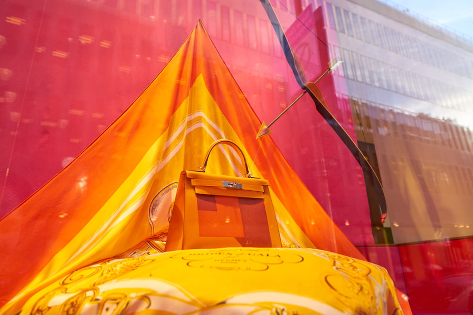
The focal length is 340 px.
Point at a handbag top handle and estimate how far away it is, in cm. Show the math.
Pixel: (231, 145)
Endpoints: (207, 151), (246, 158)
Span in the image = √((246 − 207)² + (158 − 151)²) = 40 px
Physical span ≈ 11.4 cm
Depth = focal length × physical span ÷ span in the image = 340 × 11.4 ÷ 40 = 96.9 cm
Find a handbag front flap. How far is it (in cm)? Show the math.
Pixel: (227, 185)
Endpoints: (187, 175), (266, 189)
Span in the image = √((266 − 187)² + (189 − 175)²) = 80 px
Physical span ≈ 21.7 cm
Depth = focal length × physical span ÷ span in the image = 340 × 21.7 ÷ 80 = 92.2 cm
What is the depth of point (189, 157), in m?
1.104
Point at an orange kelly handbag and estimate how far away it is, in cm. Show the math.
Pixel: (222, 210)
Endpoints: (172, 209), (274, 212)
Span in the image = √((274 − 172)² + (212 − 209)²) = 102 px
Physical span ≈ 26.2 cm
Depth = focal length × physical span ÷ span in the image = 340 × 26.2 ÷ 102 = 87.3 cm
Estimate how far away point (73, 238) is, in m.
0.838
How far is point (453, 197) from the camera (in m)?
1.429
